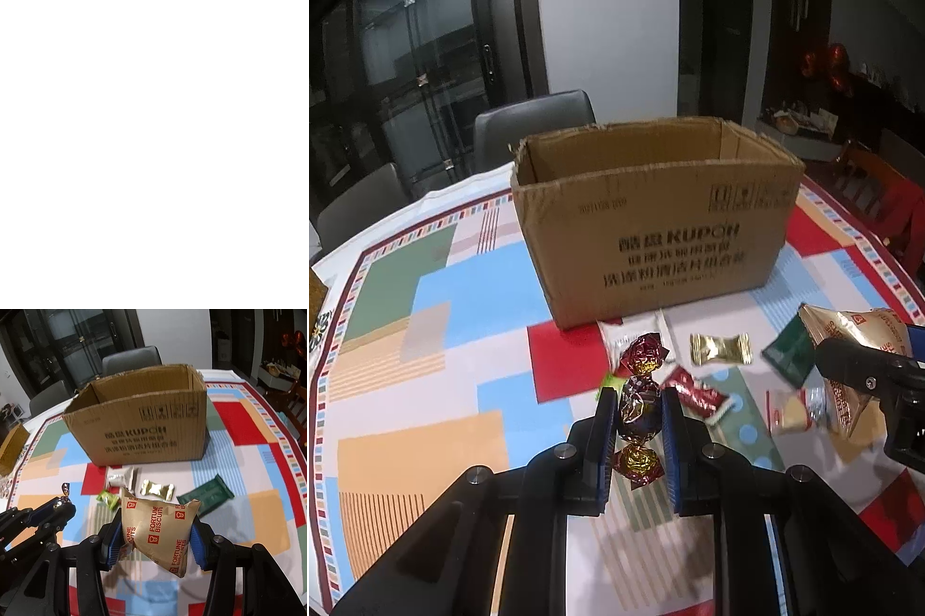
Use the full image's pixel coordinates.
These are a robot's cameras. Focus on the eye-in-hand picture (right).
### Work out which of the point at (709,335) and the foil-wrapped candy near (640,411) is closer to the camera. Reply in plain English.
Of the point at (709,335) and the foil-wrapped candy near (640,411), the lower depth value goes to the foil-wrapped candy near (640,411).

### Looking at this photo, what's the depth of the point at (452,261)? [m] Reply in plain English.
From where the picture was taken, the point at (452,261) is about 0.379 metres away.

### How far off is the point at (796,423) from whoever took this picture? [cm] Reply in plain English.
Looking through the camera, the point at (796,423) is about 19.7 centimetres away.

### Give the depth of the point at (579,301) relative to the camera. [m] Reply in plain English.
Seen from the camera, the point at (579,301) lies at a depth of 0.254 metres.

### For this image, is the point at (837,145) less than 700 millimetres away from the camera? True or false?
False

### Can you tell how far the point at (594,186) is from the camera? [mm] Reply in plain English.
The depth of the point at (594,186) is 176 millimetres.

